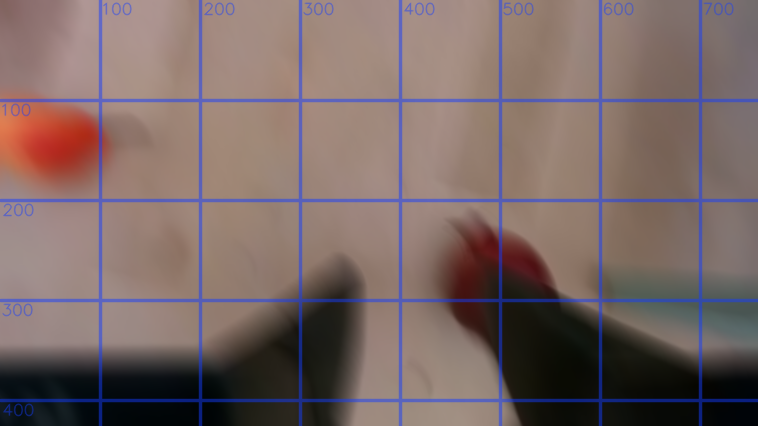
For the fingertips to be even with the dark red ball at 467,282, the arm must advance 1.9 inches.
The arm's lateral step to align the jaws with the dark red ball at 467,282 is 1.0 inches right.
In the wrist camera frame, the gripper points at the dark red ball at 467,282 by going down.
